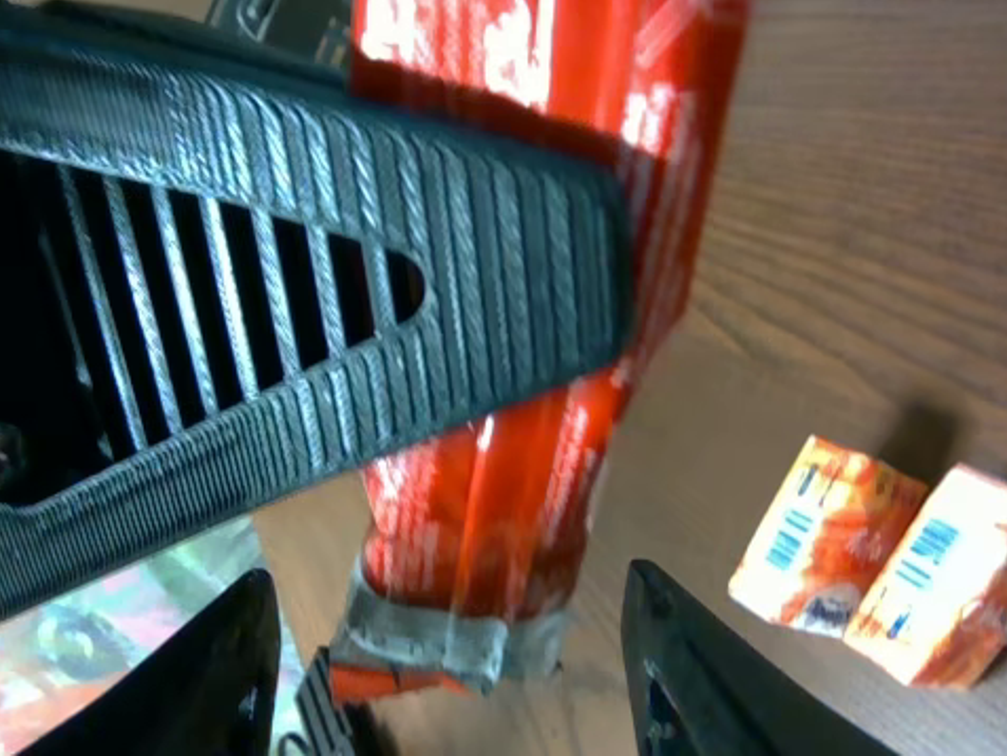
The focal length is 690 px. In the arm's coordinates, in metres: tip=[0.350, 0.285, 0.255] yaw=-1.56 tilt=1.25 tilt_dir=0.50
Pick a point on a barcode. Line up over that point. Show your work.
Barcode: pixel (938, 535)
Where the gripper would land: (435, 624)
Offset right in the picture ≈ -0.002 m
Offset up in the picture ≈ 0.055 m
Picture right, in the arm's axes = (cos(yaw), sin(yaw)) = (cos(-1.56), sin(-1.56)) = (0.011, -1.000)
Picture up, in the arm's axes = (-sin(yaw), cos(yaw)) = (1.000, 0.011)
Move = offset right × picture right + offset up × picture up = -0.002 × (0.011, -1.000) + 0.055 × (1.000, 0.011) = (0.055, 0.003) m
New position = tip + move = (0.350, 0.285) + (0.055, 0.003) = (0.405, 0.288) m
Distance to move = √(0.055² + 0.003²) = 0.055 m
Lined up already (within 0.02 m)? 0.055 ≥ 0.02, so no
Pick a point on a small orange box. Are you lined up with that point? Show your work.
Small orange box: pixel (845, 505)
Where the gripper would land: (435, 624)
Offset right in the picture ≈ -0.029 m (measured in the arm's xy plane; from this camera angle, the point appears right of the landing spot)
Offset up in the picture ≈ 0.075 m
Picture right, in the arm's axes = (cos(yaw), sin(yaw)) = (cos(-1.56), sin(-1.56)) = (0.011, -1.000)
Picture up, in the arm's axes = (-sin(yaw), cos(yaw)) = (1.000, 0.011)
Move = offset right × picture right + offset up × picture up = -0.029 × (0.011, -1.000) + 0.075 × (1.000, 0.011) = (0.075, 0.030) m
New position = tip + move = (0.350, 0.285) + (0.075, 0.030) = (0.425, 0.315) m
Distance to move = √(0.075² + 0.030²) = 0.081 m
Lined up (within 0.02 m)? 0.081 ≥ 0.02, so no
